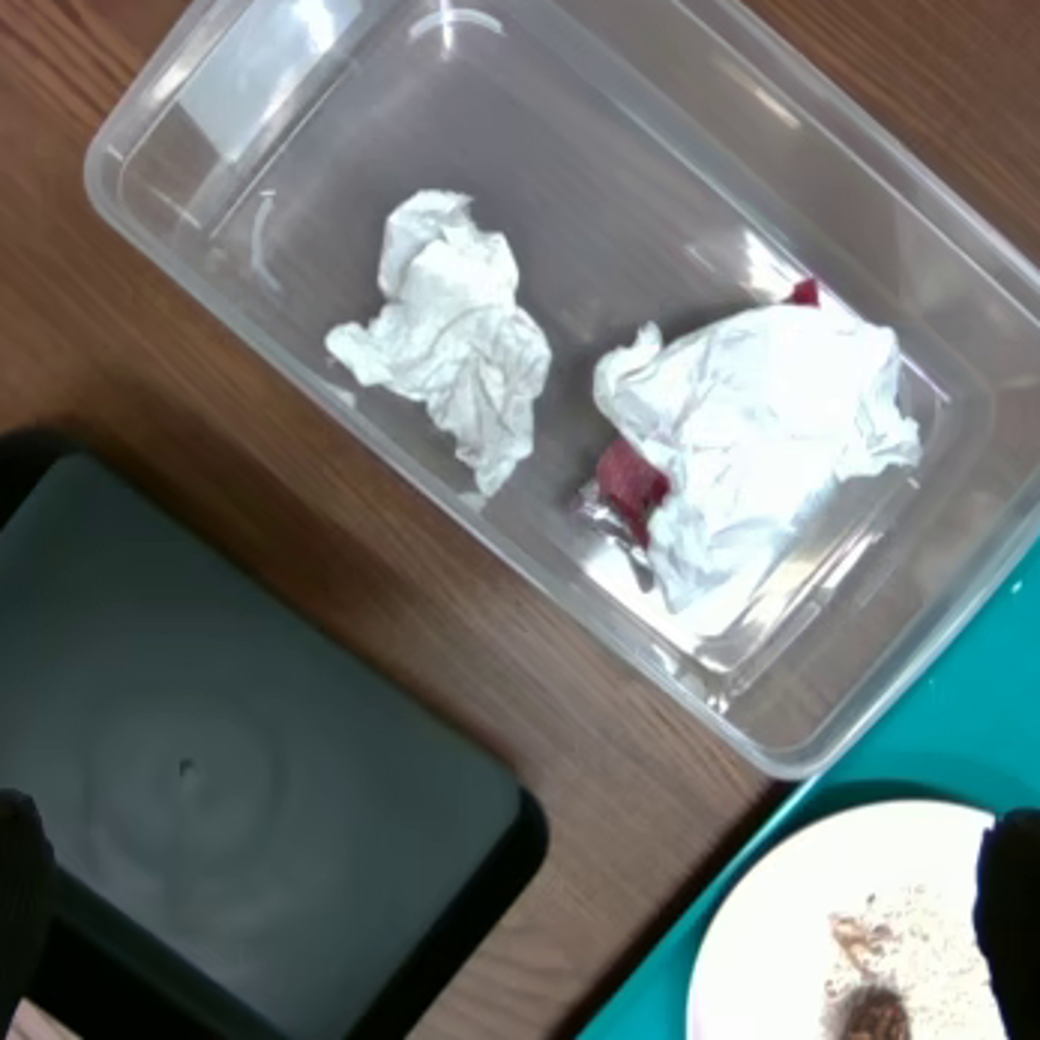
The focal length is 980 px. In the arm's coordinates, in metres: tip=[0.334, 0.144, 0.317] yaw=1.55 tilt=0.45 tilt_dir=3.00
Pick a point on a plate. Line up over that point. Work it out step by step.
Plate: at (906, 843)
Going straight down, the gripper lands at: (473, 573)
Error right in the picture ≈ 0.187 m
Error up in the picture ≈ -0.115 m
Picture right, in the arm's axes = (cos(yaw), sin(yaw)) = (cos(1.55), sin(1.55)) = (0.021, 1.000)
Picture up, in the arm's axes = (-sin(yaw), cos(yaw)) = (-1.000, 0.021)
Move = error right * picture right + error up * picture up = 0.187 * (0.021, 1.000) + (-0.115) * (-1.000, 0.021) = (0.119, 0.185) m
Goal = tip + move = (0.334, 0.144) + (0.119, 0.185) = (0.453, 0.329) m
Distance to move = sqrt(0.119^2 + 0.185^2) = 0.220 m
Lined up before moving (within 0.02 m)? 0.220 >= 0.02, so no
